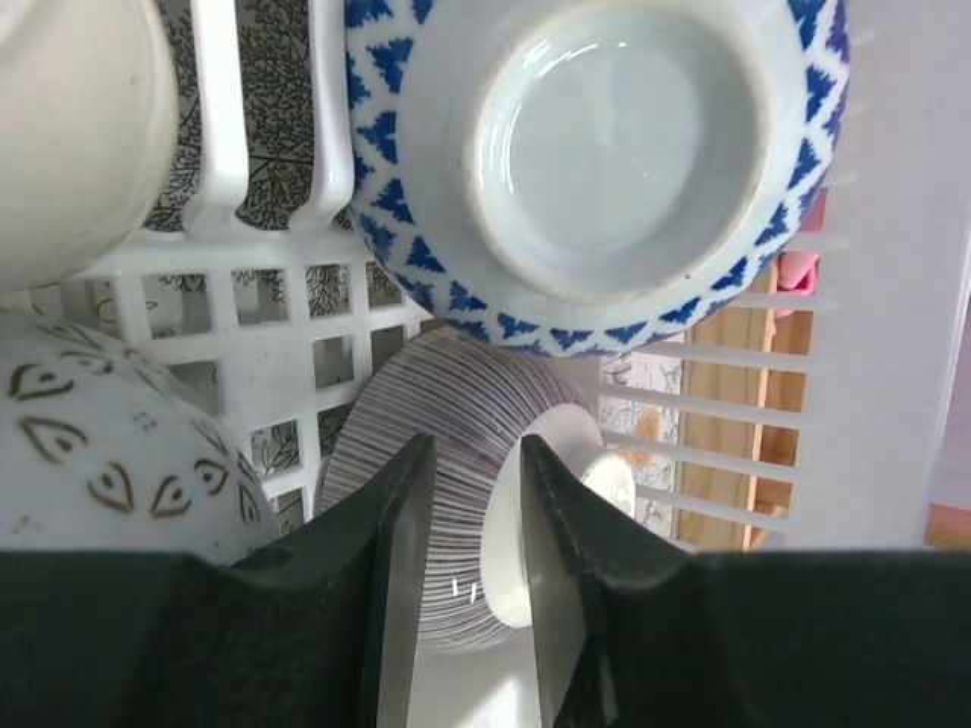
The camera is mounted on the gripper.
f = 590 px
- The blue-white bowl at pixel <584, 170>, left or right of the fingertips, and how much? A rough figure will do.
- The TCP must translate sideways to align with the blue-white bowl at pixel <584, 170>, by 0.02 m to the right.
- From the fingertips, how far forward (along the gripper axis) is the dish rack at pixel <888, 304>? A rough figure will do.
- The axial distance from the jaws to the dish rack at pixel <888, 304> is 0.05 m.
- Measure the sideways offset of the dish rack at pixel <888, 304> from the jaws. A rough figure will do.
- The side-to-side move that centers the gripper on the dish rack at pixel <888, 304> is 0.13 m to the right.
